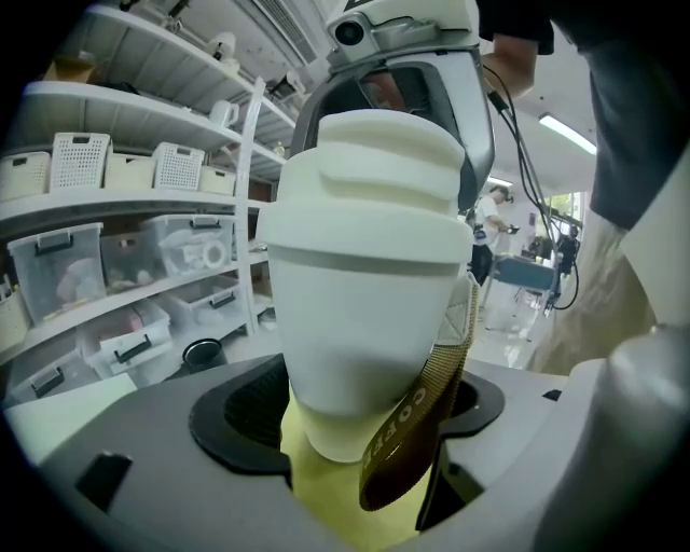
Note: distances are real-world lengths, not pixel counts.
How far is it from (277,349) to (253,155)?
1558 mm

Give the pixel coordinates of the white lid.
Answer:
[383, 163]

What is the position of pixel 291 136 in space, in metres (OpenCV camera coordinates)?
(-0.639, -1.514, 1.383)

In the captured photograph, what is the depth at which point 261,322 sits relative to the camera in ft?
4.453

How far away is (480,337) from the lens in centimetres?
133.9

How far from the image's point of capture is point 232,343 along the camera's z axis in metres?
1.056

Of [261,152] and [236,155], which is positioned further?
[261,152]

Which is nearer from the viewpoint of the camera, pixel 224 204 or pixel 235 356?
pixel 224 204

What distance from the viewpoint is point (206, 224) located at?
0.635 meters

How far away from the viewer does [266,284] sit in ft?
5.227

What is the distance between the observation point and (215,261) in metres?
0.769

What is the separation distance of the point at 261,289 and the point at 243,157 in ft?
4.159

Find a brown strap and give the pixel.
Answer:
(415, 432)

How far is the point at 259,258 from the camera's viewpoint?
1.273 m

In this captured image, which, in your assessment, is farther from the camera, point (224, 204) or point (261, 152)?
point (261, 152)

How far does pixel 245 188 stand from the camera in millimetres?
930

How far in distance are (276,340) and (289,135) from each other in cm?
202.9

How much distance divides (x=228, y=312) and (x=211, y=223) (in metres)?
0.617

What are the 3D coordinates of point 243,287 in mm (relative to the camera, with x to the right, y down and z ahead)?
(-793, 82, 1073)
